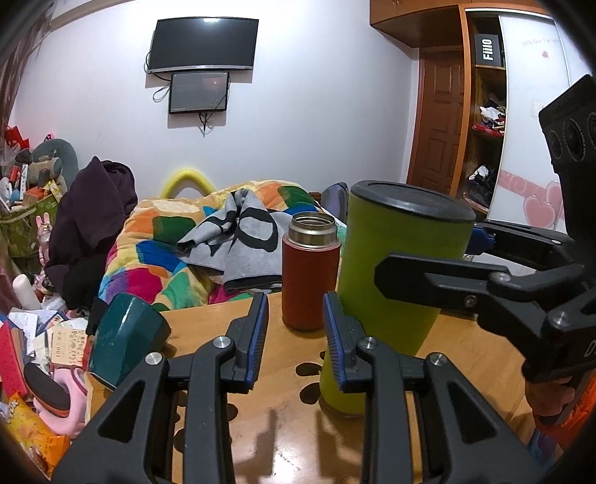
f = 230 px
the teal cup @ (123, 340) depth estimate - 0.14 m
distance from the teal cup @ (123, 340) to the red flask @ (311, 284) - 0.19 m
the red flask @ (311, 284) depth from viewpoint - 0.23 m
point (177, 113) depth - 1.22 m
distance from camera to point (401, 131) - 2.10 m
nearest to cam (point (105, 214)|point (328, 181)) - point (105, 214)
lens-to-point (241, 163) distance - 1.62 m
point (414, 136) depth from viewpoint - 2.07 m
